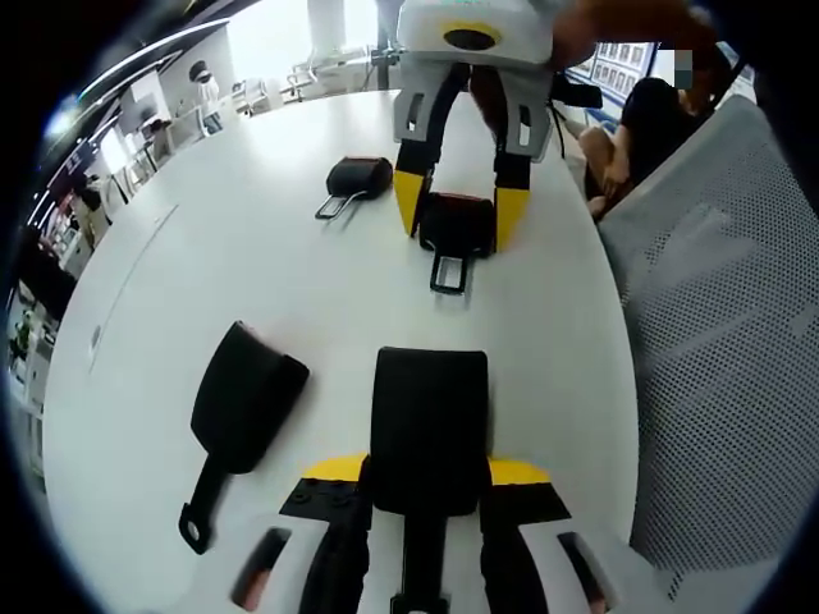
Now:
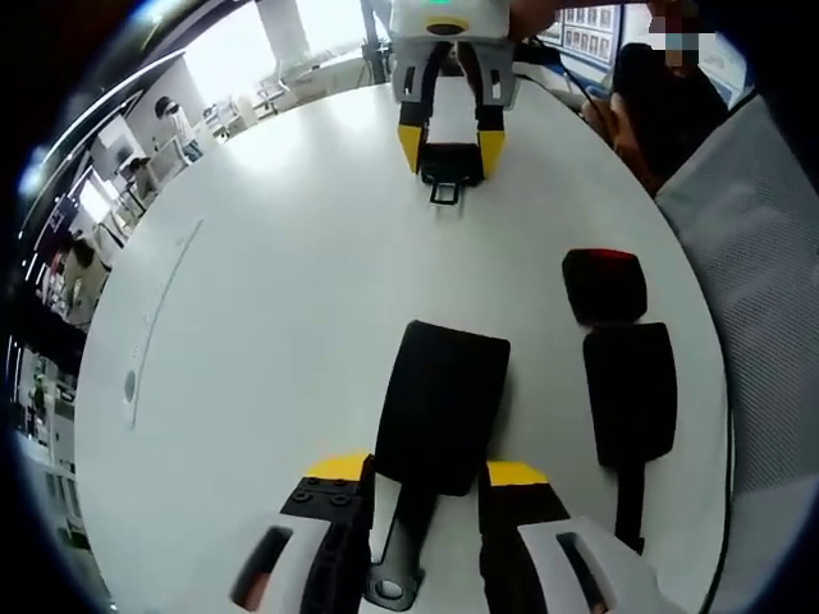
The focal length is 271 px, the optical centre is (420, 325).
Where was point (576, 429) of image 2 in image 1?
hidden
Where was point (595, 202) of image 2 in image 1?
hidden
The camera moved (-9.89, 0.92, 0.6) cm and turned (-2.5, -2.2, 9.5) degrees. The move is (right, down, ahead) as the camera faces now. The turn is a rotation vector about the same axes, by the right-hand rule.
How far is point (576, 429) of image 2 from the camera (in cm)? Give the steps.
In image 1: hidden, so can't triangulate
Depth by eye ~ 12.6 cm
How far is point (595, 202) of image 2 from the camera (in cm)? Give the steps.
In image 1: hidden, so can't triangulate
Depth by eye ~ 19.4 cm
